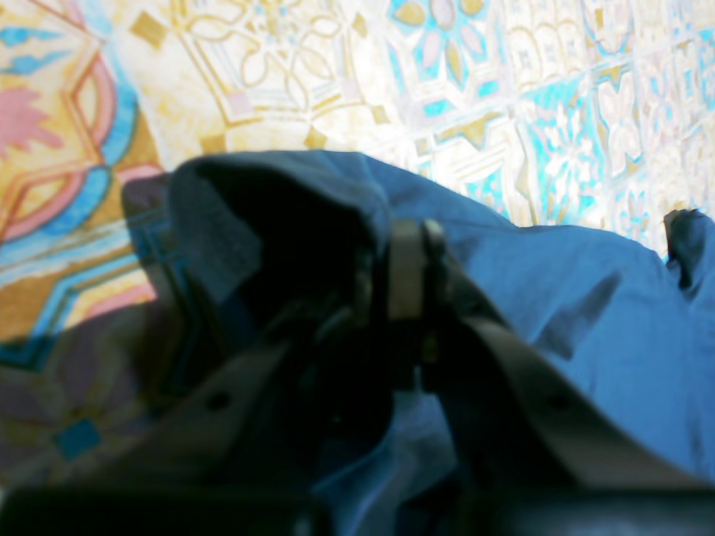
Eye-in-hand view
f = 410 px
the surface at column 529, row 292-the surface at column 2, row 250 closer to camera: the surface at column 2, row 250
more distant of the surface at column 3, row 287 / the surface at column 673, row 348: the surface at column 673, row 348
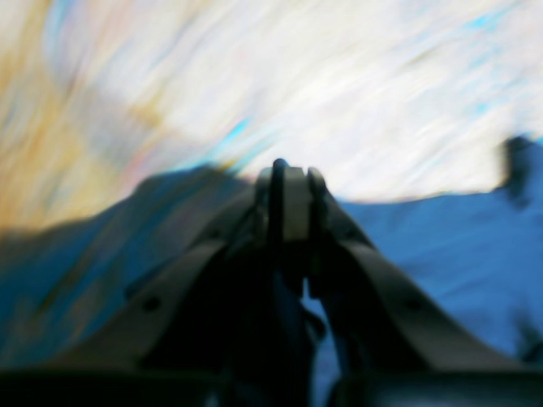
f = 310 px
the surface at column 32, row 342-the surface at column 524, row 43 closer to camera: the surface at column 32, row 342
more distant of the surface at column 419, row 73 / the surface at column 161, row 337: the surface at column 419, row 73
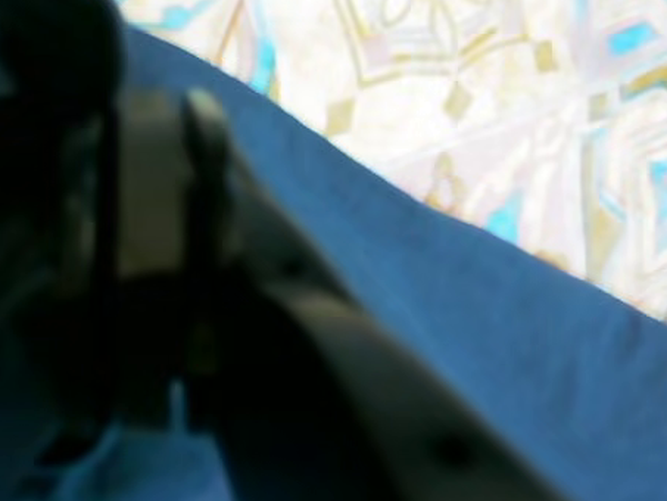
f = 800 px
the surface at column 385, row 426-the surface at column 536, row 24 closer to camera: the surface at column 385, row 426
